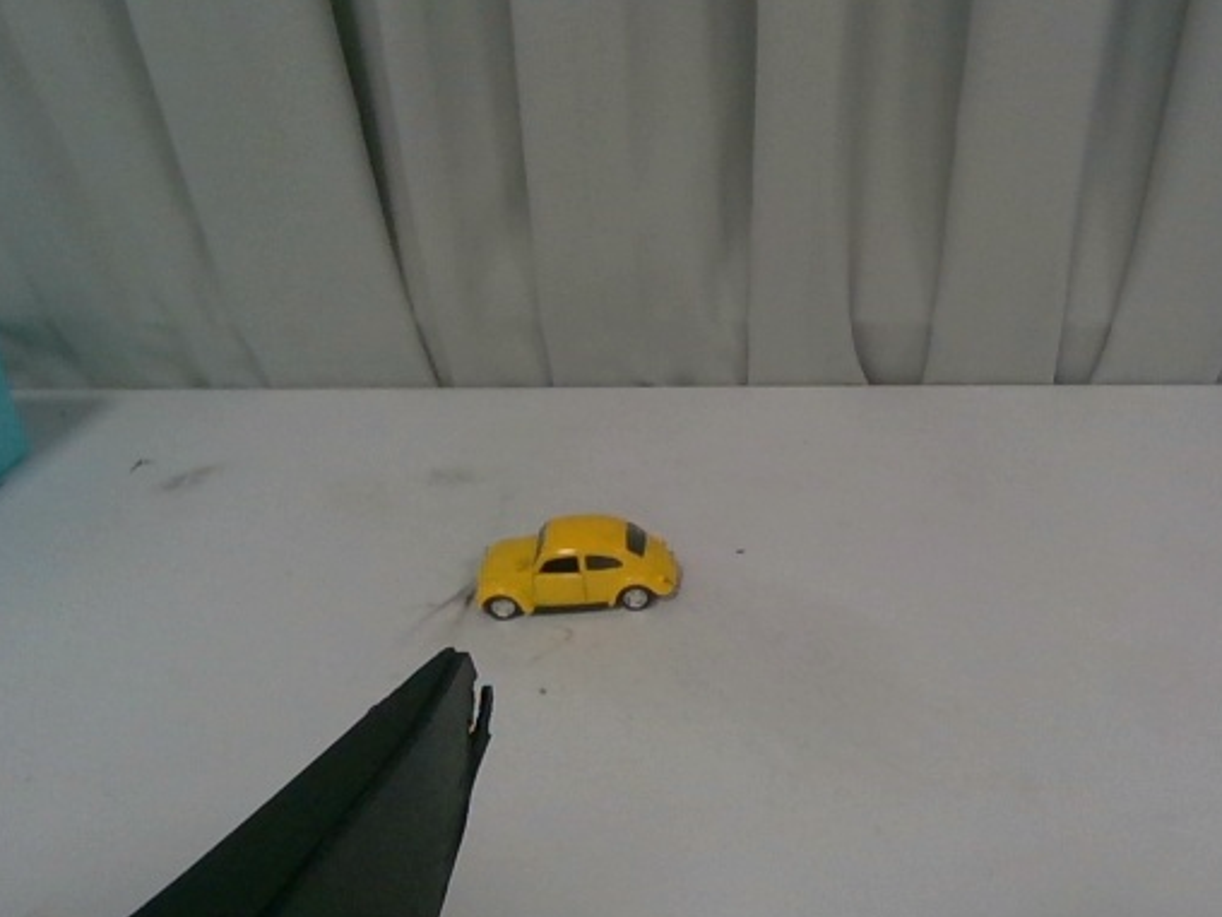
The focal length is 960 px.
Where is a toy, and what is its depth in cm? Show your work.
Location: (583, 561)
Endpoints: (482, 571), (672, 558)
Size in the image = √((672 - 482)² + (571 - 558)²) = 190 px
Physical size ≈ 9.4 cm
Distance from the camera = focal length × physical size / size in the image = 960 × 9.4 / 190 = 47.5 cm
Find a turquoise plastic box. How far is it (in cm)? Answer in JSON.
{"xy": [1, 429], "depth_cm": 57.7}
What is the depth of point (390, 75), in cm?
55.6
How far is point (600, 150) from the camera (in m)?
0.581
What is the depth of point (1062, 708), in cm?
43.7
